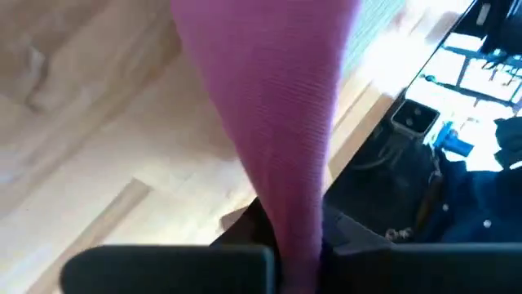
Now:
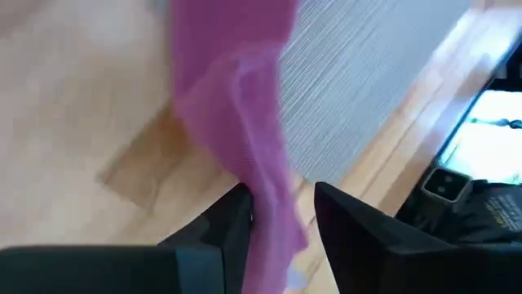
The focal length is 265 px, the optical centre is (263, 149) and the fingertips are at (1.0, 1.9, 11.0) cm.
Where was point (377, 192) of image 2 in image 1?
[349, 125]
